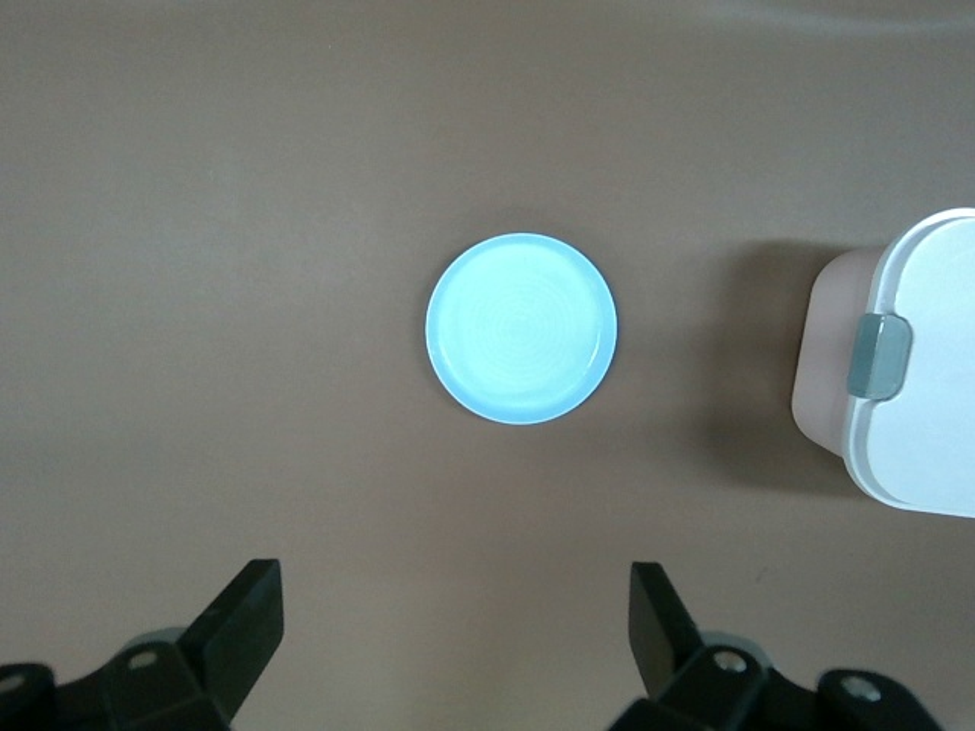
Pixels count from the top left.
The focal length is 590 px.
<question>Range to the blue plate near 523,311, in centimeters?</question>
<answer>58.6 cm</answer>
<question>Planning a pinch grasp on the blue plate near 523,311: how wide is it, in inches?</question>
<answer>7.3 in</answer>
